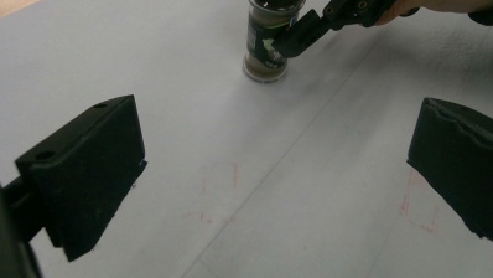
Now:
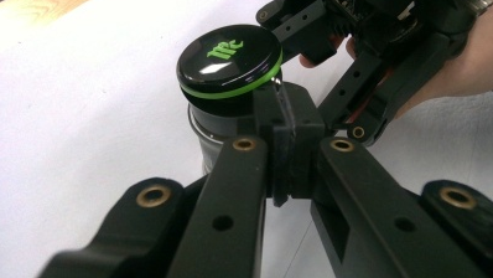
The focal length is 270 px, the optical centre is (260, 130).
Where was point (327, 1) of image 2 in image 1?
out of view
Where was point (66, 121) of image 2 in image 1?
[142, 24]
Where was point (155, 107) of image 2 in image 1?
[209, 23]
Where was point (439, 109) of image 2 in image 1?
[438, 52]
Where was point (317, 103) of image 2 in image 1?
[336, 35]
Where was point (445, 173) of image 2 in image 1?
[435, 94]
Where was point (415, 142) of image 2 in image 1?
[414, 71]
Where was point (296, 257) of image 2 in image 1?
[309, 129]
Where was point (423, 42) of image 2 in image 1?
out of view
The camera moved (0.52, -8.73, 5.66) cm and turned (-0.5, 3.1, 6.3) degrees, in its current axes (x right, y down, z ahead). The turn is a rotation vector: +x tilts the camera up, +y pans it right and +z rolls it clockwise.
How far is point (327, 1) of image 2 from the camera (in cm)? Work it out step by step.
Same point in image 1: out of view, so can't triangulate
Depth by eye ≈ 13.0 cm
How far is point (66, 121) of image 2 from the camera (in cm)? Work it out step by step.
Same point in image 1: (142, 24)
Lens distortion: small
Corrected for the turn = (142, 24) rotated by (0.5, -3.1, -6.3) degrees = (112, 33)
Shift in y = 33 − 121 = -88 px
Pixels from centre = 33 − 130 = -97 px
Depth = (focal length × move down − pixels from centre × move ahead) ÷ shift = (270 × (-8.73) − (-97) × 5.66) ÷ (-88) = (-2357.1 − (-549.02)) ÷ (-88) = -1808.08 ÷ (-88) = 20.5 cm
